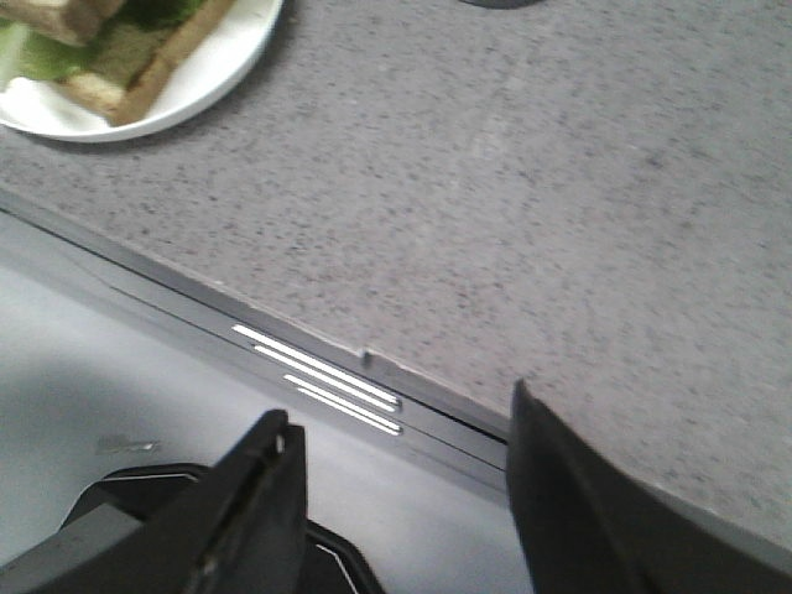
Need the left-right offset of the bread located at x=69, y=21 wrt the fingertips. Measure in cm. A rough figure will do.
Left by 14 centimetres.
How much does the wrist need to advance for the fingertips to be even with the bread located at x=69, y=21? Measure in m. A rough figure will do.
0.17 metres.
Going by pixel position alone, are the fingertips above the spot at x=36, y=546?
Yes.
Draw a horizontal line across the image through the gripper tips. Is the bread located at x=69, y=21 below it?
No.
